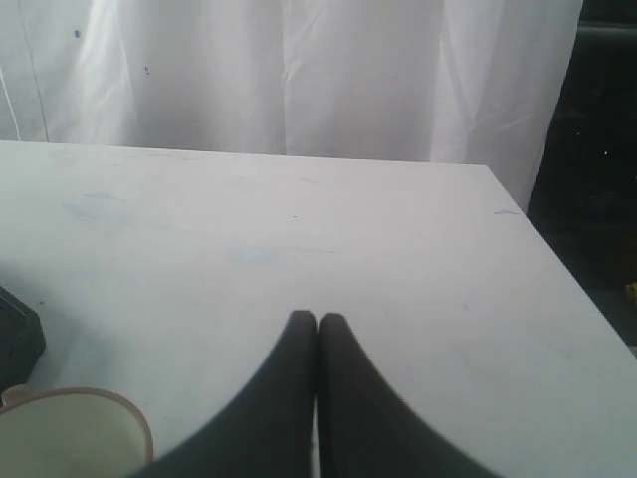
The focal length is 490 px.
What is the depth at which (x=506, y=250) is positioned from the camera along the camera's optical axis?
1.610ft

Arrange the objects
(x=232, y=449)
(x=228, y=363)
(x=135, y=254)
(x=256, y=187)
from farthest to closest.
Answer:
(x=256, y=187), (x=135, y=254), (x=228, y=363), (x=232, y=449)

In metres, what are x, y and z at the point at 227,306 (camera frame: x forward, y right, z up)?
(0.415, -0.076, -0.075)

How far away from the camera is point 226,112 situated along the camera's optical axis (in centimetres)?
75.3

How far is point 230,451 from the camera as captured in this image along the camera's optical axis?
64 millimetres

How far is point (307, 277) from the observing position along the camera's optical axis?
451 millimetres

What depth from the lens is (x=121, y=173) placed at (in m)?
0.662

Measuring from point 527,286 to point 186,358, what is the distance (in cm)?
29.6

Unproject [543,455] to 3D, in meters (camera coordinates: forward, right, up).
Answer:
(0.291, 0.133, -0.140)

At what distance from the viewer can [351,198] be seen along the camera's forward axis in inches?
23.47

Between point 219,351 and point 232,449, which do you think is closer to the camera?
point 232,449

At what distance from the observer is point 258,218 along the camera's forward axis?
21.69 inches

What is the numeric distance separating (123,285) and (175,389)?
143 mm

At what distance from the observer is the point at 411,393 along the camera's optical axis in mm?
332

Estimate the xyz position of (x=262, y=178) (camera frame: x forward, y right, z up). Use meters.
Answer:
(0.650, -0.073, 0.051)

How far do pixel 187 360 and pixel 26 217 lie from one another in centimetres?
31.7

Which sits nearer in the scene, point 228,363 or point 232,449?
point 232,449

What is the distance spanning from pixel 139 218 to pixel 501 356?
1.297ft

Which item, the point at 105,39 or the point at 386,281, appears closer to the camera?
the point at 386,281

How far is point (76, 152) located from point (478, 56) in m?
0.597

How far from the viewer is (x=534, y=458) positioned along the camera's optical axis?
0.289 meters

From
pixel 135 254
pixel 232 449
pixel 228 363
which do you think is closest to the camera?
pixel 232 449

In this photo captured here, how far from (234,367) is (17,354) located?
0.471ft
